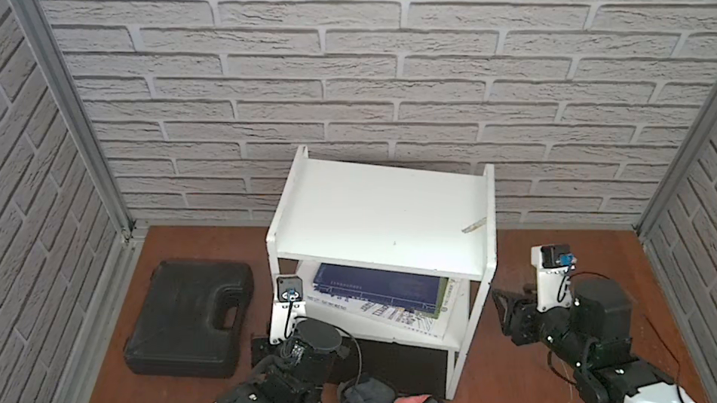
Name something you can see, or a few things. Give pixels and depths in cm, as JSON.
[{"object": "black plastic tool case", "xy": [163, 320], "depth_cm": 100.2}]
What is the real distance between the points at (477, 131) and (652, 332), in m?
0.52
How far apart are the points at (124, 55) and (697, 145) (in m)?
1.08
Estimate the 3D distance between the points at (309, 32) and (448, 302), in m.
0.51
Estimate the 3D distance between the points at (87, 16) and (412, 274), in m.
0.71
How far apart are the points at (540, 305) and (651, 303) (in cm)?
49.2
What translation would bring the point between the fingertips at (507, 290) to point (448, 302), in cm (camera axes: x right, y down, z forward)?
-9.1, 1.9, 1.0
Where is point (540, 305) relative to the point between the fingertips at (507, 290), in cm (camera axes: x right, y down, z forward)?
1.6, 1.8, -10.8
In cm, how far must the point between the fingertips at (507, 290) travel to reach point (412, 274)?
22.3
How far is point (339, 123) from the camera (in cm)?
107.0
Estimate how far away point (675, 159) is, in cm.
110.6
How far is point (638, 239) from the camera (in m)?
1.25
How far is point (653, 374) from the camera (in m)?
0.62
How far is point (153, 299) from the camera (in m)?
1.04
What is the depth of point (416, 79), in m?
0.99
